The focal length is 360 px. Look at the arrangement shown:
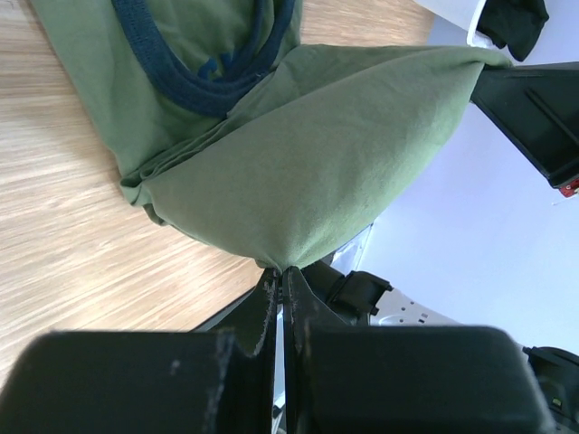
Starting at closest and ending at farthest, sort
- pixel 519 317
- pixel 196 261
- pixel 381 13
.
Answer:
pixel 196 261
pixel 381 13
pixel 519 317

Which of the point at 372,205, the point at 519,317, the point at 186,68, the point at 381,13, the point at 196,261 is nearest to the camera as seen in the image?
the point at 372,205

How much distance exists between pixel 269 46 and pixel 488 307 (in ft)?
2.413

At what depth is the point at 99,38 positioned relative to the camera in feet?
0.613

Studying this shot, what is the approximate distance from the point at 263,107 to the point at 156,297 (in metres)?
0.209

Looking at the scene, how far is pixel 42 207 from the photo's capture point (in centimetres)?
21.4

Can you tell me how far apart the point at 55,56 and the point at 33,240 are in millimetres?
111

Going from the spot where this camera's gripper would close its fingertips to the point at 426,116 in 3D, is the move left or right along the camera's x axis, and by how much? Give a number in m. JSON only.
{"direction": "right", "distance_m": 0.076}

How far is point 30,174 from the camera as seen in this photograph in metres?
0.200

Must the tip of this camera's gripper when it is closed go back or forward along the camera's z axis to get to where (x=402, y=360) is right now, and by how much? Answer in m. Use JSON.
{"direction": "back", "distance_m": 0.109}

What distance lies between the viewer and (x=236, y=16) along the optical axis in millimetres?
257

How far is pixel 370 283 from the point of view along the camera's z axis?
556 mm

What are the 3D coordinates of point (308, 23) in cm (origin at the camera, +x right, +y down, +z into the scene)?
(1.8, -18.8, 33.8)

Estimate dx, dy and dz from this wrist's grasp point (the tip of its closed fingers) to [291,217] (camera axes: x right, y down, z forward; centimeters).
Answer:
(0.4, -1.9, 0.5)

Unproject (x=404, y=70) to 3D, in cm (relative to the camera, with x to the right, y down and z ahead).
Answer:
(6.4, -8.3, 19.7)

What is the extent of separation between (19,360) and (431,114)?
20.0 centimetres

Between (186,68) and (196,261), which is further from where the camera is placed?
(196,261)

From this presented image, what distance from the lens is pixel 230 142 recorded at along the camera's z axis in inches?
7.56

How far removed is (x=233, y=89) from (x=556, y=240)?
0.670m

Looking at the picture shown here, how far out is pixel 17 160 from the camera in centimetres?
19.2

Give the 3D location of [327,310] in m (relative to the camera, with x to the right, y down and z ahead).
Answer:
(0.010, 0.024, 0.091)

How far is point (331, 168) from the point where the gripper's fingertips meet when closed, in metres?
0.051

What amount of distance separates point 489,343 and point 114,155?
252mm

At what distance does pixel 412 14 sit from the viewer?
0.519 metres

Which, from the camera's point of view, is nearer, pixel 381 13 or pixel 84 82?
pixel 84 82

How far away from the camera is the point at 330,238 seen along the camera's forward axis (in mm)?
169
